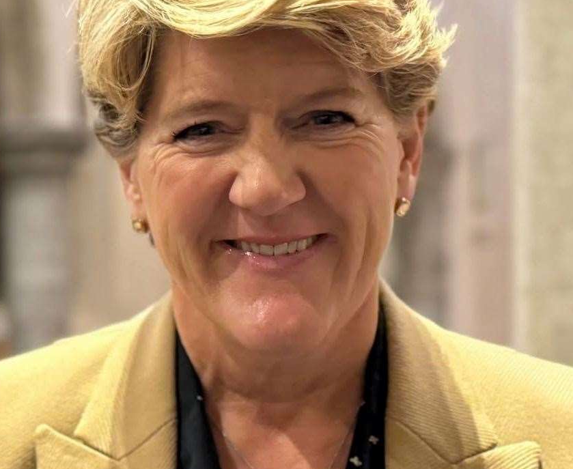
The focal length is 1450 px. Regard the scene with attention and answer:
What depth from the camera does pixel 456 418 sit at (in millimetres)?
1511

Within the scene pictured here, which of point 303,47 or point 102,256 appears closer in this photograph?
point 303,47

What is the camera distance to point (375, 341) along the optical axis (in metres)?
1.58

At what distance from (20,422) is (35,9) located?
950 cm

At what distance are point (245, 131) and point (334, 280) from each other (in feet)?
0.55

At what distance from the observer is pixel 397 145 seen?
4.75 ft

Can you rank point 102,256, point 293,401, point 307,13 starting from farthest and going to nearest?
point 102,256 → point 293,401 → point 307,13

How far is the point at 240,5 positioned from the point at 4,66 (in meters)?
9.77

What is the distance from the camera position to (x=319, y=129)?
54.1 inches

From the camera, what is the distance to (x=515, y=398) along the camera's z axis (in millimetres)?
1518

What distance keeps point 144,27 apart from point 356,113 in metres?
0.22

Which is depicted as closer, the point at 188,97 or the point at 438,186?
the point at 188,97

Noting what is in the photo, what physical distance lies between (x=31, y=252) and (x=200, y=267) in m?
9.71

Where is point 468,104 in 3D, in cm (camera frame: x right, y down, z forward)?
(157, -112, 1264)

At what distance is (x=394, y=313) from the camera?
1.59 metres

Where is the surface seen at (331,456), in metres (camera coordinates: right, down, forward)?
(0.05, 0.23, 1.52)

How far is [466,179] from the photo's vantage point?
12641mm

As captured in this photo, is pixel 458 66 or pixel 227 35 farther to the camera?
pixel 458 66

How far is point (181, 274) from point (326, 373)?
0.21 m

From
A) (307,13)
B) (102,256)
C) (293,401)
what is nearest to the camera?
(307,13)

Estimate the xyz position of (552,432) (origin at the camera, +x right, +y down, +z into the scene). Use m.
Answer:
(0.27, 0.20, 1.48)

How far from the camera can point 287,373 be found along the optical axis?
1.51m

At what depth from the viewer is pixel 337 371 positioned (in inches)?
60.5
